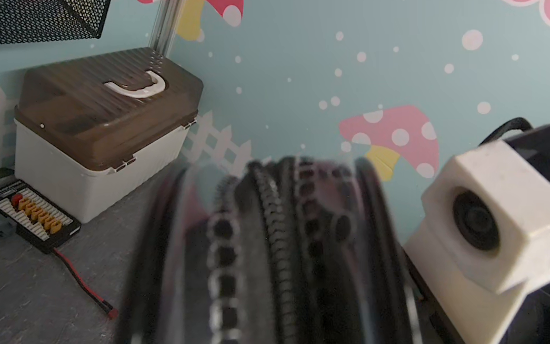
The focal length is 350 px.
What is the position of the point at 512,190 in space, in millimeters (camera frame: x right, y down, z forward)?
(70, 5, 104)

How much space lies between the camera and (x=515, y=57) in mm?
552

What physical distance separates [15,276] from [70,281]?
0.074 metres

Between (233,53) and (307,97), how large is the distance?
19.6cm

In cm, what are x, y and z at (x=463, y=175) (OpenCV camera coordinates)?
(6.2, 0.1, 11.5)

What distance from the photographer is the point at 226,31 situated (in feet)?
2.518

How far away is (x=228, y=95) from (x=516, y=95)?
0.566 m

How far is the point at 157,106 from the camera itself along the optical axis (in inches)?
26.27

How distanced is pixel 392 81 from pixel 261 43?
28.3cm

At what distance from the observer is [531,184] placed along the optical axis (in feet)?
0.335

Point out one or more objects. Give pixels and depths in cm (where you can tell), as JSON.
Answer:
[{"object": "beige box", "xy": [102, 138], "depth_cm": 57.0}, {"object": "black board", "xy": [37, 216], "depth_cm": 60.7}, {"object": "zip teeth", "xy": [225, 270]}]

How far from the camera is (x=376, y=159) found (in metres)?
0.707

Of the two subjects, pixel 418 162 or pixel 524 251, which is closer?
pixel 524 251

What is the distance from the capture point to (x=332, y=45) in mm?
673

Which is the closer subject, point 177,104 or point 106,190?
point 106,190

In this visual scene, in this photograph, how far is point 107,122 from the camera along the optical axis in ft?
1.827

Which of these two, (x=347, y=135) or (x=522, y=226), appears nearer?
(x=522, y=226)

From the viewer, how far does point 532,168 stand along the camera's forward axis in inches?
4.08
